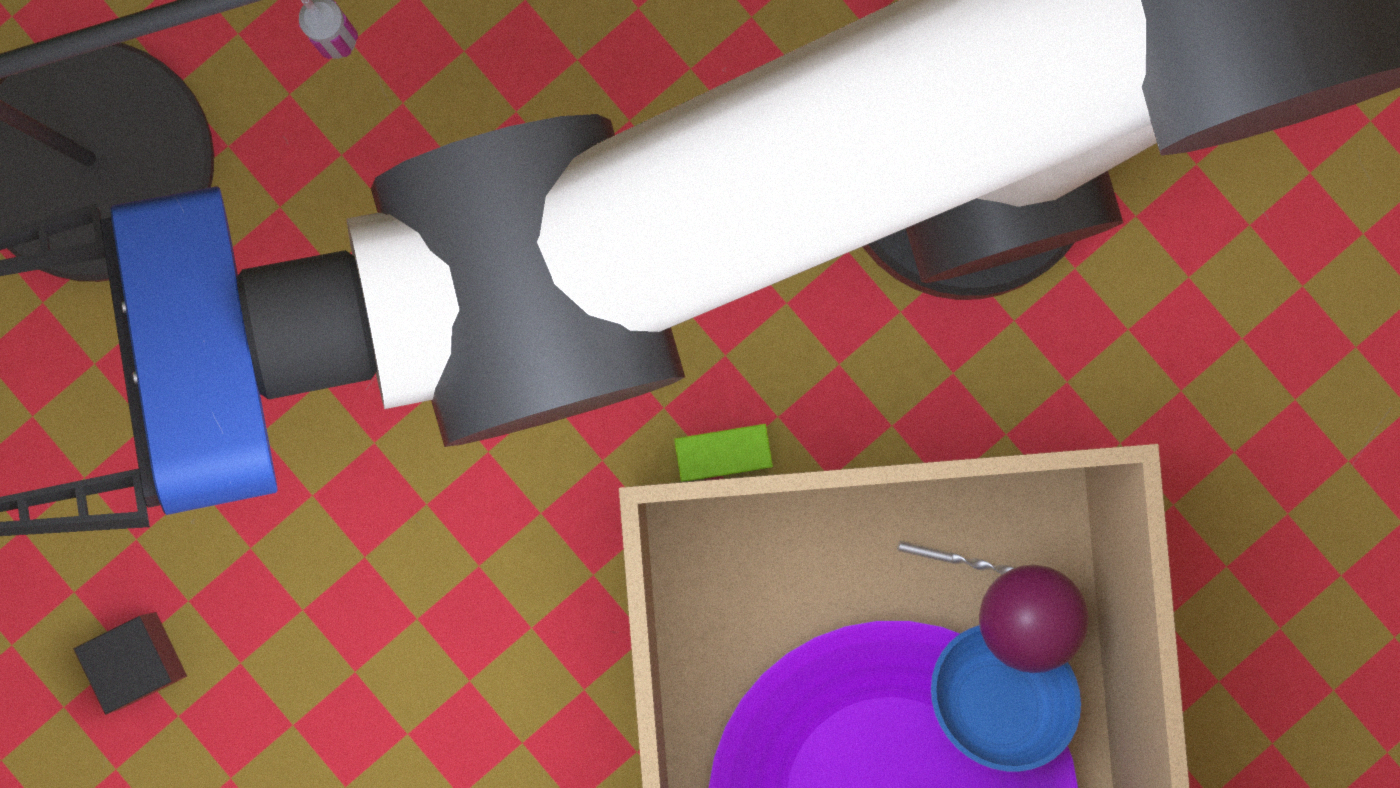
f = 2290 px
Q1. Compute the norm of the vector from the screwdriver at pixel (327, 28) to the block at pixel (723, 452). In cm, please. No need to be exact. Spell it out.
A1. Thirty-three centimetres.

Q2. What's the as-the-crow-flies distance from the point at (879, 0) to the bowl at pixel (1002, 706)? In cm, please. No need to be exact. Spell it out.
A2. Forty centimetres.

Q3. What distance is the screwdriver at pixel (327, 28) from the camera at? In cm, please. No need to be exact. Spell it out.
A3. One hundred seven centimetres.

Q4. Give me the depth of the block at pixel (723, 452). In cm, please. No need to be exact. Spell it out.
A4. One hundred twenty-six centimetres.

